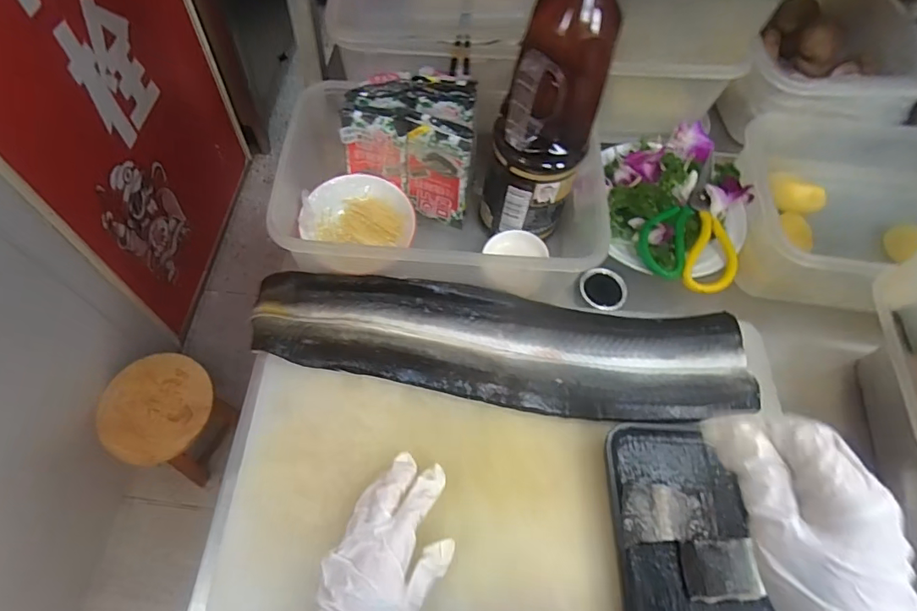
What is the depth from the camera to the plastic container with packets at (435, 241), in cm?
57.7
